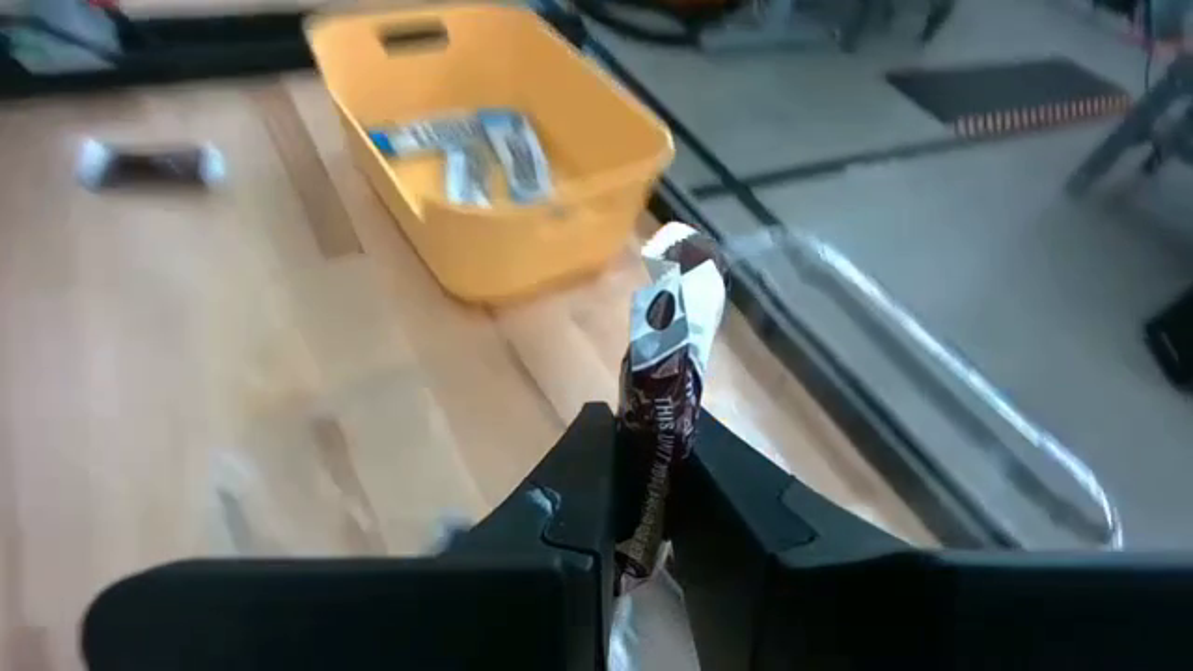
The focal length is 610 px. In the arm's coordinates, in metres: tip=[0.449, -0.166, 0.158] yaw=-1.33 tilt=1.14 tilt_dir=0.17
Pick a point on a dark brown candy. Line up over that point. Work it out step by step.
Dark brown candy: at (657, 399)
Going straight down, the gripper lands at: (654, 436)
Gap right in the image ≈ -0.005 m
Gap up in the image ≈ -0.010 m (as if seen from straight overhead; perspective puts the point's pixel above the landing spot)
Image right, in the arm's axes = (cos(yaw), sin(yaw)) = (cos(-1.33), sin(-1.33)) = (0.238, -0.971)
Image up, in the arm's axes = (-sin(yaw), cos(yaw)) = (0.971, 0.238)
Move = gap right × image right + gap up × image up = -0.005 × (0.238, -0.971) + (-0.010) × (0.971, 0.238) = (-0.011, 0.002) m
Goal = tip + move = (0.449, -0.166) + (-0.011, 0.002) = (0.438, -0.164) m
Length of the move = √((-0.011)² + 0.002²) = 0.011 m
Already lined up (within 0.02 m)? 0.011 < 0.02, so yes
